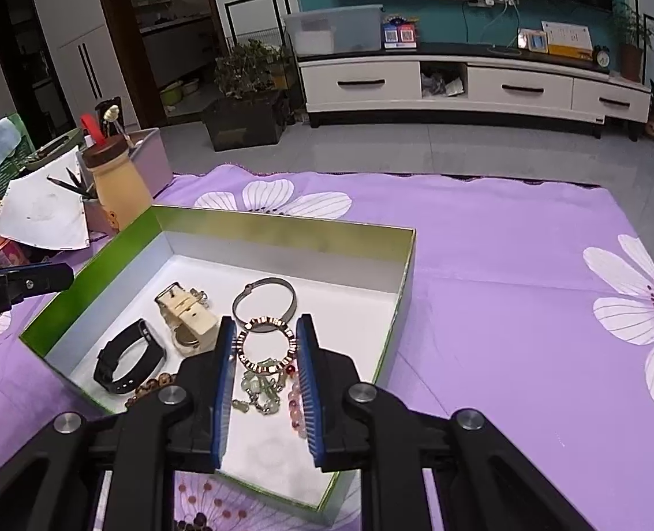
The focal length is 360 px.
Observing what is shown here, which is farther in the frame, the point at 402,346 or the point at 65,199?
the point at 65,199

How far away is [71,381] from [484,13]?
2.155 m

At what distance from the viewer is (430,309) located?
29.8 centimetres

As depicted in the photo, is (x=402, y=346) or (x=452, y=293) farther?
(x=452, y=293)

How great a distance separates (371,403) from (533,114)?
1919 mm

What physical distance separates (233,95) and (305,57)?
490 mm

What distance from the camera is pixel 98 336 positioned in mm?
299

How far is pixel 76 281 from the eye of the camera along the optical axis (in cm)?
26.7

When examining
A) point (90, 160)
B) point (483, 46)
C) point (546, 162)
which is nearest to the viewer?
point (90, 160)

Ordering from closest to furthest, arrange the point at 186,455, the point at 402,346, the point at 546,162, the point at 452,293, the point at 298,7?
the point at 186,455
the point at 402,346
the point at 452,293
the point at 546,162
the point at 298,7

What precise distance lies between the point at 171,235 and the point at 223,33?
1988mm

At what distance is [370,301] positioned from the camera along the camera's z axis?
311 millimetres

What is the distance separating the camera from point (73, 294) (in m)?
0.266

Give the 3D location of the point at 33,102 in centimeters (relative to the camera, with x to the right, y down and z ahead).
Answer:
(-303.5, -170.3, 248.6)

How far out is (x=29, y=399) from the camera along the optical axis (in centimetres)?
24.1

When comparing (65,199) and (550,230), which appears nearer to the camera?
(550,230)

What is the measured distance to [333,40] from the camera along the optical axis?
4.894ft

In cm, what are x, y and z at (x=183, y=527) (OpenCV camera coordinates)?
(-8.4, 17.8, 17.4)

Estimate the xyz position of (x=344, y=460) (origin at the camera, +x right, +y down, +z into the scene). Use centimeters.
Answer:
(0.5, 4.3, 7.0)

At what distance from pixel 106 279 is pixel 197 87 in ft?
11.558

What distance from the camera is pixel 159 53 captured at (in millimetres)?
2462

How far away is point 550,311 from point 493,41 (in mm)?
1916

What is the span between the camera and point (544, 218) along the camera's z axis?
1.208ft
